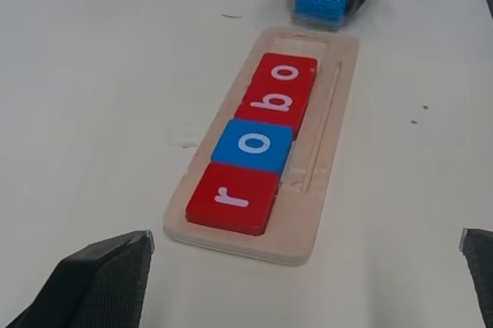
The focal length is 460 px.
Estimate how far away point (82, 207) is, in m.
0.20
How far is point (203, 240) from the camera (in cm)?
18.6
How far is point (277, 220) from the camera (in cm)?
19.2
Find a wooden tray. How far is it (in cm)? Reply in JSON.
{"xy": [288, 241], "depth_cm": 18.5}
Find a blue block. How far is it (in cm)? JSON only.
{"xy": [252, 144], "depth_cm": 21.2}
